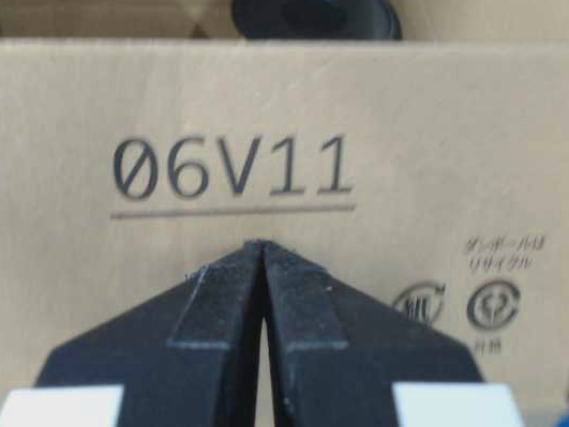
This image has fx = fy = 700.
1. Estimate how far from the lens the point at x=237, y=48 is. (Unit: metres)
Estimated at 0.144 metres.
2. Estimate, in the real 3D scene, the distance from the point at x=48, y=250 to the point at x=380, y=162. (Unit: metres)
That's roughly 0.077 metres.
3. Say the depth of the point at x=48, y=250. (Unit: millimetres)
Close to 153 millimetres.
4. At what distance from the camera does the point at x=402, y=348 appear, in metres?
Estimated at 0.094 metres.
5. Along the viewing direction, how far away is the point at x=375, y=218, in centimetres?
The point at x=375, y=218 sits about 16.4 centimetres away.
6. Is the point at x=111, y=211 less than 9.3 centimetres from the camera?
no
